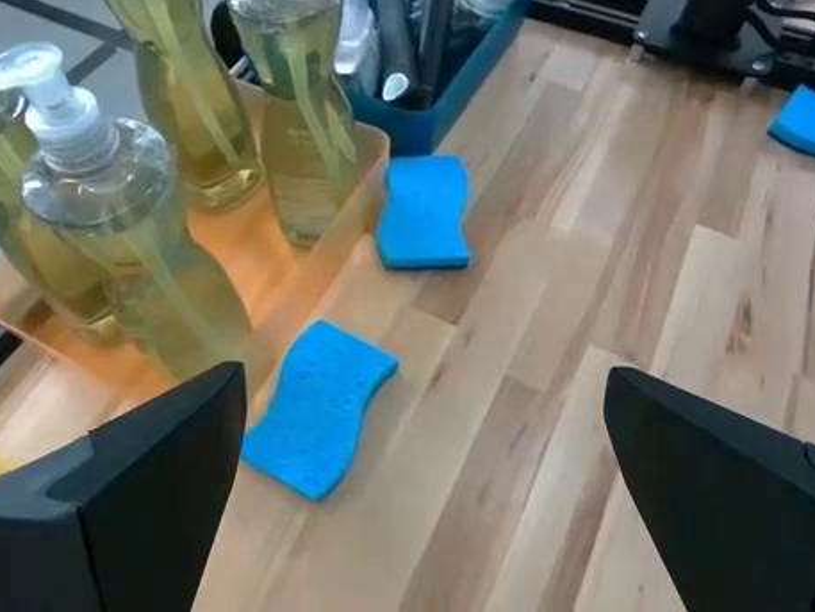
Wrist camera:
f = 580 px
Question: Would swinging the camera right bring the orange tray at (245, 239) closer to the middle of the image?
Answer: no

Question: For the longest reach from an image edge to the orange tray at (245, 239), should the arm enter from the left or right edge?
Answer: right

